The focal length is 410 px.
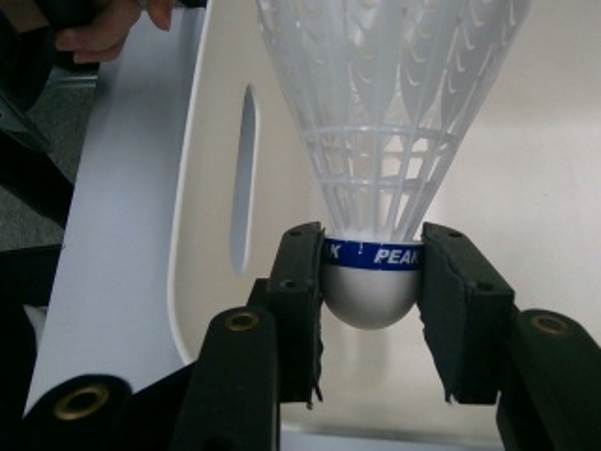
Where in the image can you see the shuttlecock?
(384, 141)

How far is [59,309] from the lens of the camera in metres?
0.274

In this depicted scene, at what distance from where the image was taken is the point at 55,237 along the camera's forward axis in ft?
3.653

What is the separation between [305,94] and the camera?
7.1 centimetres

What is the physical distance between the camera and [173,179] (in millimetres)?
294

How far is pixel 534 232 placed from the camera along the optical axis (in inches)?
9.44

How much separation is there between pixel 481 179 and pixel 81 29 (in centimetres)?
25.6

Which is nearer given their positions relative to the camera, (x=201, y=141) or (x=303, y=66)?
(x=303, y=66)

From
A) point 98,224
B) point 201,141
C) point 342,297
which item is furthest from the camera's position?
point 98,224

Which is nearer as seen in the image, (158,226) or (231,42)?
(231,42)

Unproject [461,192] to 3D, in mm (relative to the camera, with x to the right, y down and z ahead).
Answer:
(103, -21, 255)

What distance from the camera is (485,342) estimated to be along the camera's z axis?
0.226 ft

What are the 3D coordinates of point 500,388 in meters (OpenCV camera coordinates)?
(0.035, 0.029, 0.069)

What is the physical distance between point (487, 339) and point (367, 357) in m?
0.173

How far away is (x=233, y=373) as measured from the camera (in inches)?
2.26

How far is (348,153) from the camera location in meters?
0.072

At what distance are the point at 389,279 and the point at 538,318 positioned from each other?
0.027 meters

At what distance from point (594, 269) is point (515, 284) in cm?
4.7
